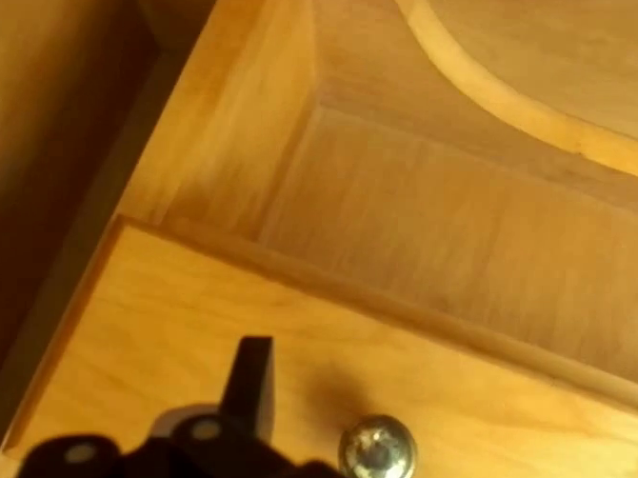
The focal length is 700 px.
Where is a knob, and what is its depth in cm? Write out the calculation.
Pixel: (378, 455)
Edges: (346, 430), (412, 475)
Span in the image = sqrt((412 - 346)^2 + (475 - 430)^2) = 80 px
Actual span ≈ 2.2 cm
Distance = focal length * actual span / span in the image = 700 * 2.2 / 80 = 19.3 cm
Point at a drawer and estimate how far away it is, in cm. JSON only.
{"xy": [436, 390], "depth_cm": 20.8}
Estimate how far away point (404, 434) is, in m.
0.19
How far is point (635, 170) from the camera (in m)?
0.35
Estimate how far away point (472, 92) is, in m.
0.34
